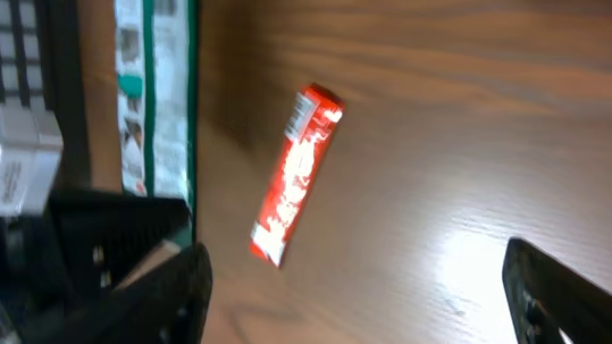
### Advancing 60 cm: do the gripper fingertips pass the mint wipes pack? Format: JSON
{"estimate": true}

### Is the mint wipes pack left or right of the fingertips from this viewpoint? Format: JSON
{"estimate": "left"}

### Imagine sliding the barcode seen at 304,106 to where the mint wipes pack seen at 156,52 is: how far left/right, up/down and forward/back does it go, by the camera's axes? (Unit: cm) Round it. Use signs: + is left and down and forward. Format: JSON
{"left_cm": 15, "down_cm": -6, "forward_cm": 8}

